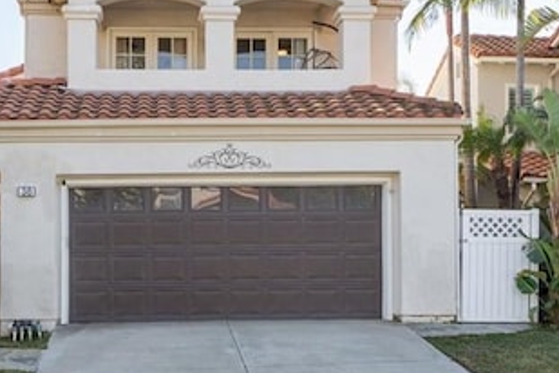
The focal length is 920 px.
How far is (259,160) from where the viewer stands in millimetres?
14536

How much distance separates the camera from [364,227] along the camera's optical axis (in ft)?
49.2

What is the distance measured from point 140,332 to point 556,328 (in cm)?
622

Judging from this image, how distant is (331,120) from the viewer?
1452 centimetres

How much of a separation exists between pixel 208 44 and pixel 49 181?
13.4 feet

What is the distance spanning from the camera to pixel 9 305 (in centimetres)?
1387

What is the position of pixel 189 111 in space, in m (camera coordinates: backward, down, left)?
(-14.50, -1.19, 1.44)

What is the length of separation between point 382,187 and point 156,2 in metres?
5.82

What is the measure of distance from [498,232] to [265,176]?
3787 mm

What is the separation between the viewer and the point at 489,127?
69.2ft

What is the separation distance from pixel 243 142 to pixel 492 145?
8237 mm

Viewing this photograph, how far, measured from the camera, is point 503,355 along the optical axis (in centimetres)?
1217

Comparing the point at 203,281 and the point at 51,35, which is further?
the point at 51,35

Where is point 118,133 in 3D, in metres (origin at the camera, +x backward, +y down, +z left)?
(-14.23, -0.83, 2.52)

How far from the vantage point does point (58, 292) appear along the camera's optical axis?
14.1 m

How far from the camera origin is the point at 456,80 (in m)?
30.5

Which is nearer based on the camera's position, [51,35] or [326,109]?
[326,109]

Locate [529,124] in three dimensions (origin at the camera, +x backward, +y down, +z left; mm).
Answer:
(-14489, -968, -3793)

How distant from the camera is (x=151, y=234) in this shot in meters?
14.5

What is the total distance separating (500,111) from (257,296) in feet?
49.2
